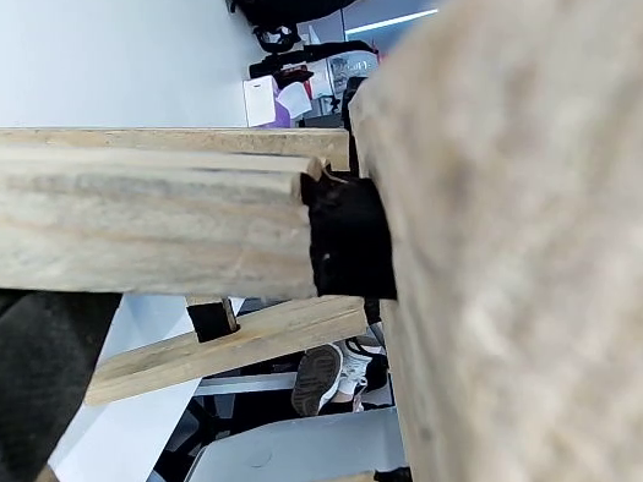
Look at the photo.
Q: Along the viewing direction, how far away is the spot at pixel <75, 100>? Roughly is fine. Reply in plain English.
A: From the lens, the spot at pixel <75, 100> is about 0.31 meters away.
Q: please estimate depth for the spot at pixel <168, 343>
Roughly is fine. Reply in plain English.
A: The spot at pixel <168, 343> appears at a camera distance of 0.25 meters.
Q: Is the spot at pixel <469, 64> nearer the camera than the spot at pixel <134, 65>, or is it the reverse? Reply in plain English.
A: In this photo, of the spot at pixel <469, 64> and the spot at pixel <134, 65>, the one closer to the camera is the spot at pixel <469, 64>.
Q: What's the z-distance of the spot at pixel <71, 308> from the camera? Roughly is fine. Reply in plain English.
A: Looking through the camera, the spot at pixel <71, 308> is about 0.06 meters away.
